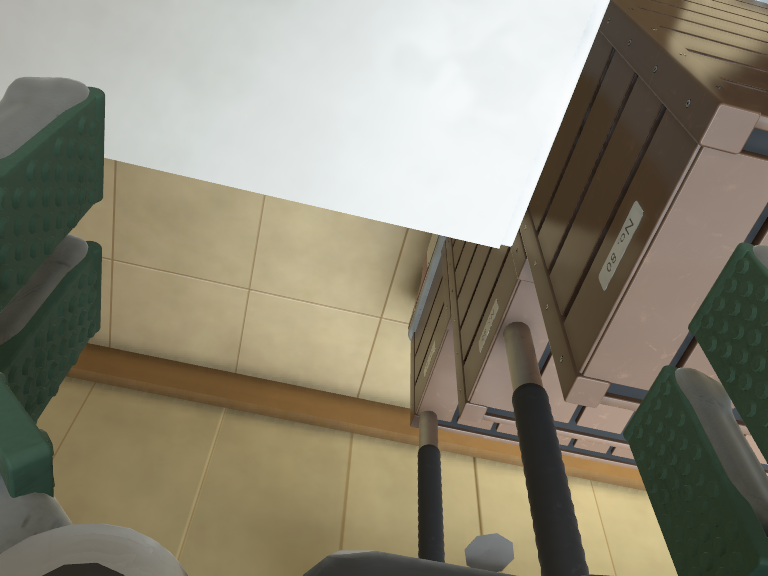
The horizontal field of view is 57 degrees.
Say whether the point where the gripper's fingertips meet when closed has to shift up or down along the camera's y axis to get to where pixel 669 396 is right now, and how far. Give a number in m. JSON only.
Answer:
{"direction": "down", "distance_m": 0.022}

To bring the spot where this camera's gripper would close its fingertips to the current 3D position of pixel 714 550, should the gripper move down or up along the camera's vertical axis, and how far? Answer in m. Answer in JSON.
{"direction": "down", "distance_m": 0.044}

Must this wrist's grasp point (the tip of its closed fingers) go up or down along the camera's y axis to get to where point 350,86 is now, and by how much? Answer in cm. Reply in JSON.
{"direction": "up", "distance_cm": 12.3}

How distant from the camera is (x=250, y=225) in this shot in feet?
4.857

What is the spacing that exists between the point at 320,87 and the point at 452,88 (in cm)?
8.1

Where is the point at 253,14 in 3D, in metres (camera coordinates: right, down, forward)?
(-0.076, -0.159, 0.413)

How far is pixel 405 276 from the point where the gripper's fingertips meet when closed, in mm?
1402

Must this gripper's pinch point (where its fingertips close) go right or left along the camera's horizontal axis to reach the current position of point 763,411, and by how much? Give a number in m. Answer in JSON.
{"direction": "right", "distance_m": 0.057}

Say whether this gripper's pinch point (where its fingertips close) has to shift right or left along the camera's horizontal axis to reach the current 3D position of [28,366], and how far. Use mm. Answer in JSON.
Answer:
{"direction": "left", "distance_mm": 58}

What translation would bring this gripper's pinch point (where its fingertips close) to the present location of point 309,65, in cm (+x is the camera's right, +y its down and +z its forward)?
(-4.8, -13.4, 29.3)

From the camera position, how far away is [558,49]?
418mm

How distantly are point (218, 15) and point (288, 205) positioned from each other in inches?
41.02

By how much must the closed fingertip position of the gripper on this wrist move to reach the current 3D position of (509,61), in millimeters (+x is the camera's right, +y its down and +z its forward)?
(71, -135, 287)

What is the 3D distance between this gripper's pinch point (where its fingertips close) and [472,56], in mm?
321

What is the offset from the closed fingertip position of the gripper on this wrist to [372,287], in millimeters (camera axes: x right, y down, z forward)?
(-29, -1, 1420)

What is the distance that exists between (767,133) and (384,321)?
1185 millimetres

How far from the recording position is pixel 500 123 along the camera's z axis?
0.445 metres

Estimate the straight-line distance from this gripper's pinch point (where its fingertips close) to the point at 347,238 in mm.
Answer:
1360

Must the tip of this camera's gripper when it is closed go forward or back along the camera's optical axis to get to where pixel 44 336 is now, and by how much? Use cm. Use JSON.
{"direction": "back", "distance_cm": 2.3}

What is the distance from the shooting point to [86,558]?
0.050 meters
